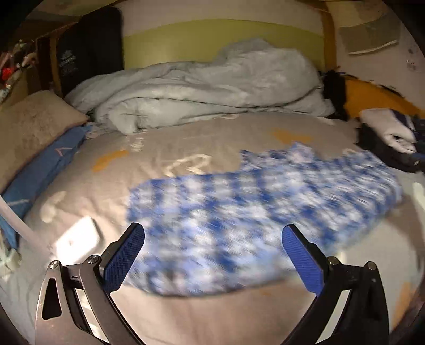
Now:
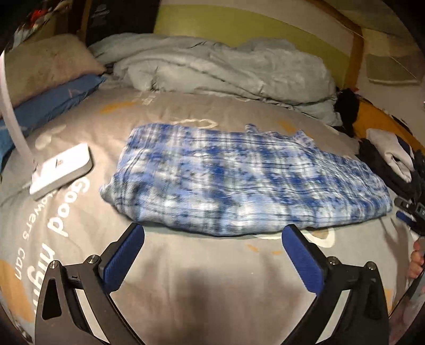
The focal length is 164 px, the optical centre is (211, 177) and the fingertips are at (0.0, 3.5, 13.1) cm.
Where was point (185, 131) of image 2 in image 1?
[179, 183]
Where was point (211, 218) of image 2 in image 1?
[221, 284]
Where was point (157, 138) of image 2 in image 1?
[154, 202]
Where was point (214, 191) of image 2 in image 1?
[219, 254]
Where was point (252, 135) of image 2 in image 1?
[248, 172]
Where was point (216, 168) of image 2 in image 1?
[217, 225]
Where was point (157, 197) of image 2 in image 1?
[168, 278]
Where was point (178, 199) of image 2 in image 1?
[186, 276]
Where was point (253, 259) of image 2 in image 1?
[268, 306]
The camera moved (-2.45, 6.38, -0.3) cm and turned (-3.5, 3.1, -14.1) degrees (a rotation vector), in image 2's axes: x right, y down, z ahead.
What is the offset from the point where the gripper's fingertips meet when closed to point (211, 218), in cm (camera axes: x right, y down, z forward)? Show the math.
Match in image 1: (221, 284)
Lens distortion: too large to triangulate
Estimated depth ≈ 16.0 cm
Right of the camera = (x - centre x) × depth / focal length = (211 - 211) × 16.0 / 164 = 0.0 cm
Down from the camera = (y - centre y) × depth / focal length = (218 - 177) × 16.0 / 164 = 4.0 cm
Offset = (right, down, depth) - fingertips = (0.0, 4.0, 16.0) - (0.0, 3.5, 13.1) = (0.0, 0.5, 2.9) cm
Would closing now pinch that exact spot? no
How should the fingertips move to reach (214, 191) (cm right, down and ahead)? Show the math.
Match in image 1: (219, 254)
Lens distortion: too large to triangulate
Estimated depth ≈ 19.1 cm
Right of the camera = (x - centre x) × depth / focal length = (214 - 211) × 19.1 / 164 = 0.3 cm
Down from the camera = (y - centre y) × depth / focal length = (191 - 177) × 19.1 / 164 = 1.6 cm
Offset = (right, down, depth) - fingertips = (0.3, 1.6, 19.1) - (0.0, 3.5, 13.1) = (0.3, -1.9, 6.0) cm
Would closing now pinch that exact spot? no
